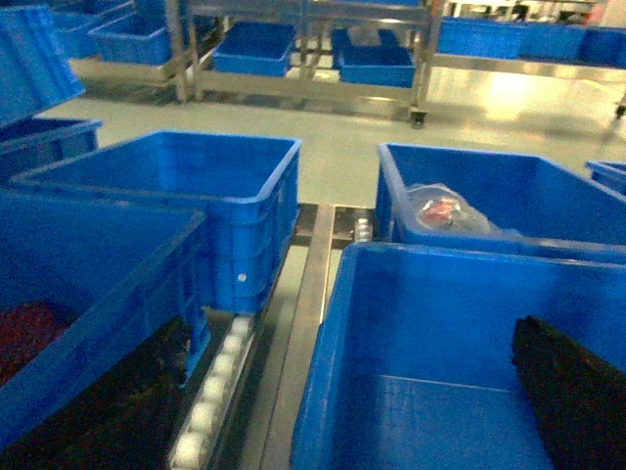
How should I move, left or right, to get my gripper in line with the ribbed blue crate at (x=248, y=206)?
left
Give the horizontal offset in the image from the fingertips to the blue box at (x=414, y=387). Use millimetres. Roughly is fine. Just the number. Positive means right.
93
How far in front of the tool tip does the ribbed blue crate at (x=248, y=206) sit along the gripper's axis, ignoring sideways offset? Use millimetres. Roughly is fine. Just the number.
351
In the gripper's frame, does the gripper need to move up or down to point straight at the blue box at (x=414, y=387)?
down
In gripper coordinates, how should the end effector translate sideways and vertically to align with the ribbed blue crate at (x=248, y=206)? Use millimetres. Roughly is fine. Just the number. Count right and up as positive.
(-93, -130)
